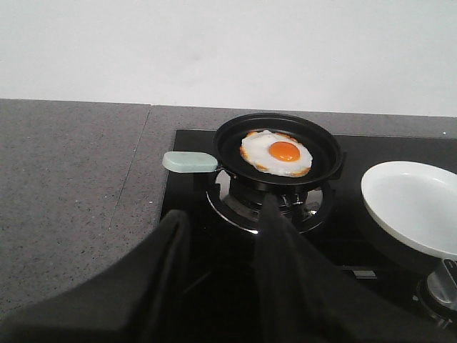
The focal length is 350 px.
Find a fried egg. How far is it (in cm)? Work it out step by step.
Position in the image: (275, 153)
Endpoints: (241, 146), (311, 161)
Size in pixels = √((311 − 241)² + (161 − 146)²) = 72 px
Physical size ≈ 9.3 cm
Distance = focal length × physical size / size in pixels = 350 × 9.3 / 72 = 45.2 cm
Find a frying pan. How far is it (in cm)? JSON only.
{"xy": [319, 142], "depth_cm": 47.5}
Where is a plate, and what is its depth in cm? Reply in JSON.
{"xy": [410, 196], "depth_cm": 50.4}
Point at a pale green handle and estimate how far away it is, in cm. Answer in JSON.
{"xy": [176, 161], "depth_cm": 35.8}
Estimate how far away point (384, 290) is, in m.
0.38
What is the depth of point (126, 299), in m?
0.07
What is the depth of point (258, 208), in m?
0.45
